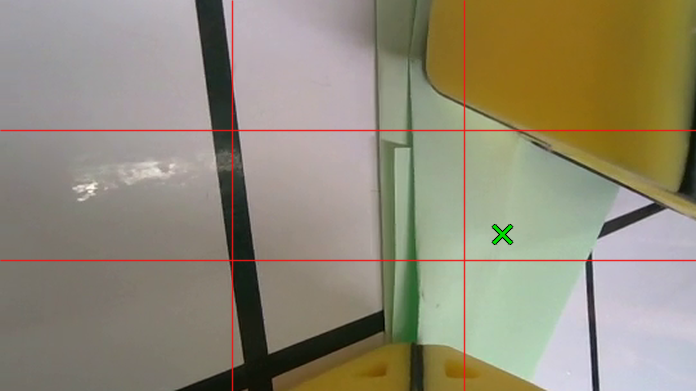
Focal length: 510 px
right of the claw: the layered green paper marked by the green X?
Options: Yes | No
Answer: Yes
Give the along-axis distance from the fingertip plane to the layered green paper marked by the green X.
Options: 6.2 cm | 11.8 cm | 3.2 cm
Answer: 3.2 cm
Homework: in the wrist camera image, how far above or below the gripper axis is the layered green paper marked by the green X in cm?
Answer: up 1.0 cm
